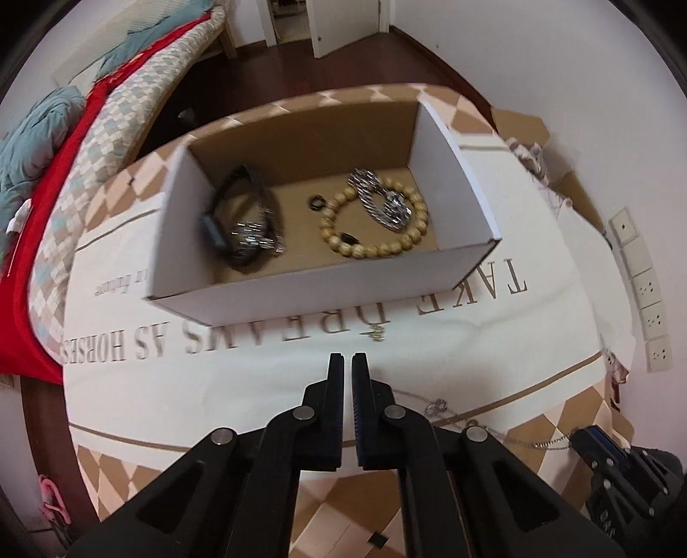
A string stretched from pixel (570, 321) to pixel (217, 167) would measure 31 cm.
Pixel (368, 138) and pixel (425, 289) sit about 12 cm from each other.
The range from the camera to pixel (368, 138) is 18 cm.
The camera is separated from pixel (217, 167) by 17 cm.
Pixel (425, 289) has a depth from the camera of 16 cm.
